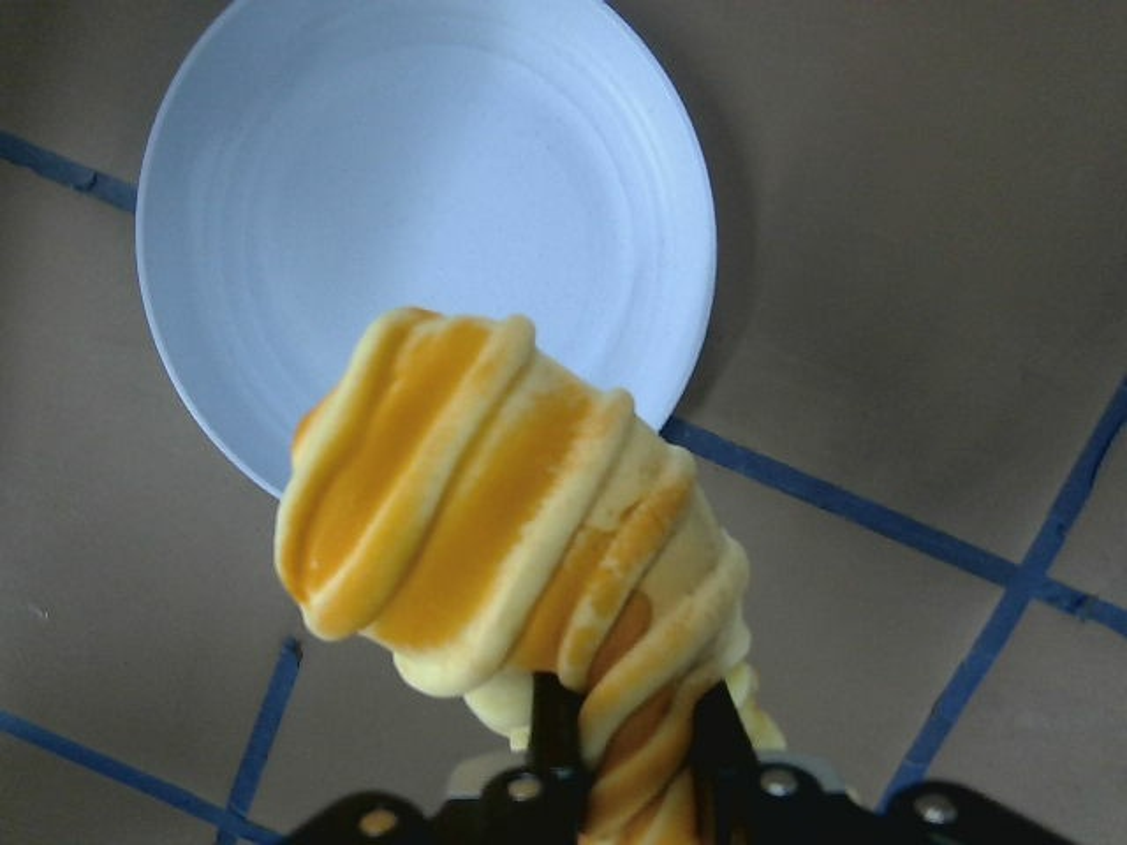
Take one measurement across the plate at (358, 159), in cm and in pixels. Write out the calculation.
True span ≈ 19.8 cm
Edge pixels: (139, 269), (706, 167)
Span in the image = √((706 - 139)² + (269 - 167)²) = 576 px
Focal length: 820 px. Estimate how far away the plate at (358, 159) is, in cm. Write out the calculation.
Depth = focal length × true span / span in the image = 820 × 19.8 / 576 = 28.2 cm
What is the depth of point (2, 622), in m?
0.352
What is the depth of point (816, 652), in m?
0.317
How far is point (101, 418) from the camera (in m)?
0.330
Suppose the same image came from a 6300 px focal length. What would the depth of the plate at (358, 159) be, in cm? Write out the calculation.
Depth = focal length × true span / span in the image = 6300 × 19.8 / 576 = 216.6 cm
